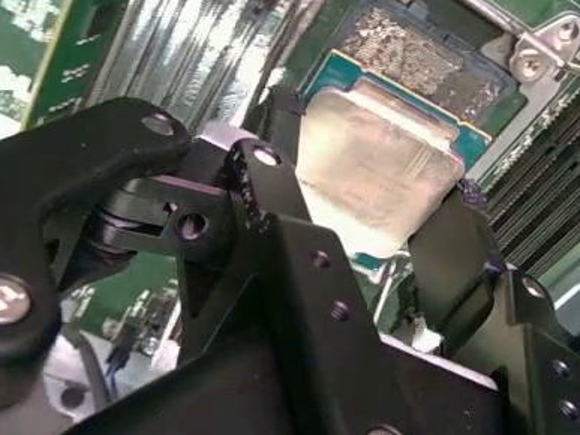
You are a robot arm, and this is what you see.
* **point (502, 63) depth value:** 6.3 inches
* **est. distance point (519, 11) to point (41, 389):** 5.7 inches
* **point (134, 33) observed depth:** 6.4 inches
* **point (134, 33) / point (128, 293) distance:** 4.0 inches
* **farther item, point (128, 293) vs point (519, 11):** Point (128, 293)
* **further back: point (495, 17) or point (41, 389):** Point (495, 17)
* **point (400, 407) distance from viewpoint:** 2.7 inches
* **point-to-point distance point (495, 17)–point (502, 63):** 0.6 inches
